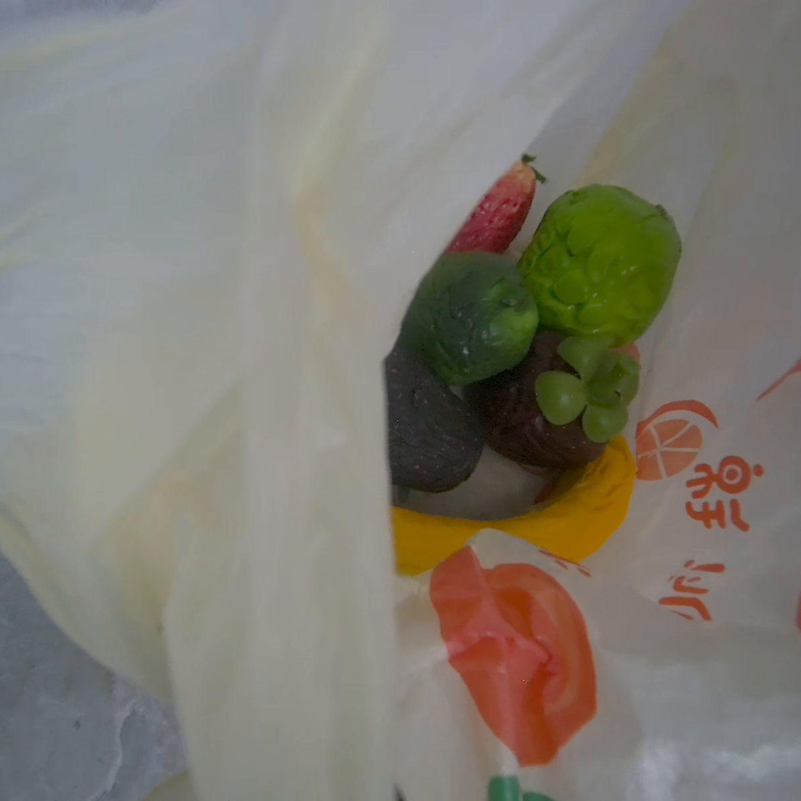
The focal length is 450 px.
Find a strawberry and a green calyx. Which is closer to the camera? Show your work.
Strawberry: pixel (496, 221), depth: about 20.5 cm
Green calyx: pixel (594, 393), depth: about 18.1 cm
Comparison: 18.1 < 20.5
Closer: green calyx
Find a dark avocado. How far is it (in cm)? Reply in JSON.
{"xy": [434, 429], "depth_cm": 18.0}
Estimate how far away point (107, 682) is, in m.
0.17
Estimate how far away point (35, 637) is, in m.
0.17
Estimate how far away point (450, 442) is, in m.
0.18
